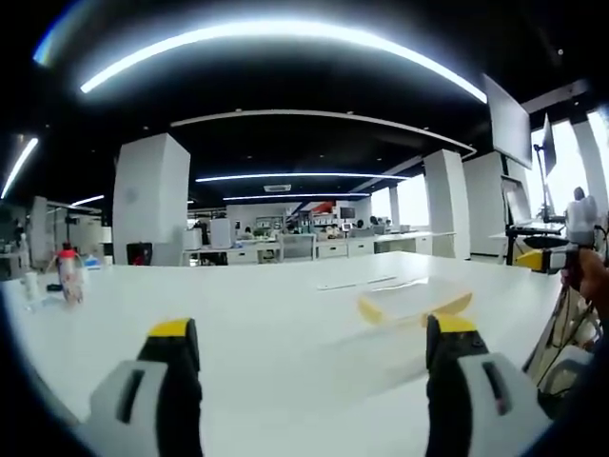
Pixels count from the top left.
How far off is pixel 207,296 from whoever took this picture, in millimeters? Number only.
549
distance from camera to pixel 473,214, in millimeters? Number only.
4111
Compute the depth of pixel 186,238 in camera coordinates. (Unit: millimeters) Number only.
2375
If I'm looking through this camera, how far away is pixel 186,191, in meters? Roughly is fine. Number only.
3.18
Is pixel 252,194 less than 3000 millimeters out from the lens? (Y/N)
N
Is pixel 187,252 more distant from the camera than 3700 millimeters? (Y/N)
N
